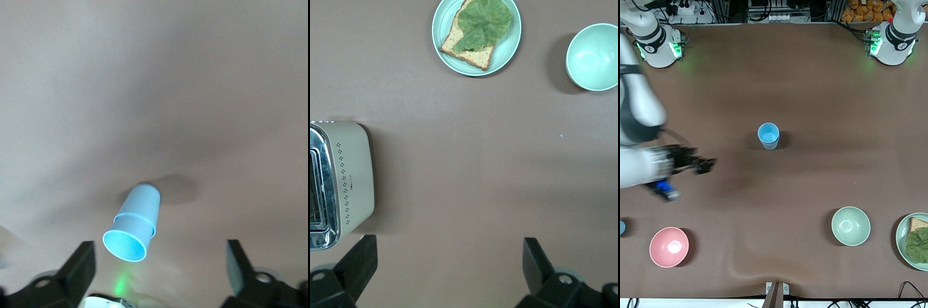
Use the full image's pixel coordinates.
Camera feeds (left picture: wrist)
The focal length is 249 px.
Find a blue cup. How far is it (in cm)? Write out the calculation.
Position in the image: (133, 221)
Opposite edges: (117, 257), (158, 190)
Apparent size = √((158 - 117)² + (257 - 190)²) = 79 px
Actual size ≈ 13.7 cm
Depth = focal length × actual size / apparent size = 249 × 13.7 / 79 = 43.2 cm
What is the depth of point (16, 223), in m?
0.688
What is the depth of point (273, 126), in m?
0.360
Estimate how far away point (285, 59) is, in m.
0.300
